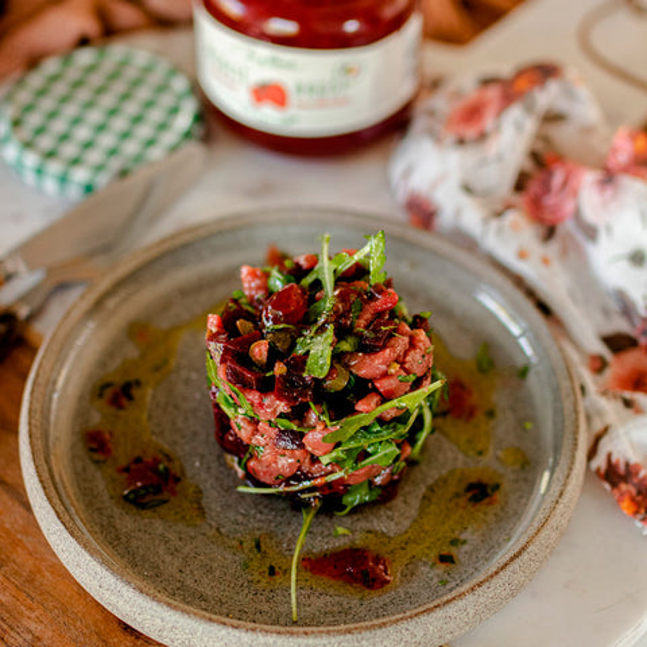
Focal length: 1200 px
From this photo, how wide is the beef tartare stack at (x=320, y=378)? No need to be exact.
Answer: I'd put it at 7 centimeters.
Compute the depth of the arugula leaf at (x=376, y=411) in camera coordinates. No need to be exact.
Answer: The arugula leaf at (x=376, y=411) sits about 36 centimeters away.
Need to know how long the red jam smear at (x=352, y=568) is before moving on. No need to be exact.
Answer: I'd say 3 centimeters.
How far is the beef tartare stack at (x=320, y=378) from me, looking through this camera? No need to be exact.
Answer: It's 36 centimeters away.
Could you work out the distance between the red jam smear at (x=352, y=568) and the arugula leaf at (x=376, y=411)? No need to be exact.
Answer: About 5 centimeters apart.
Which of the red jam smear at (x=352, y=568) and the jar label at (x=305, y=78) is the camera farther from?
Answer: The jar label lies farther out.
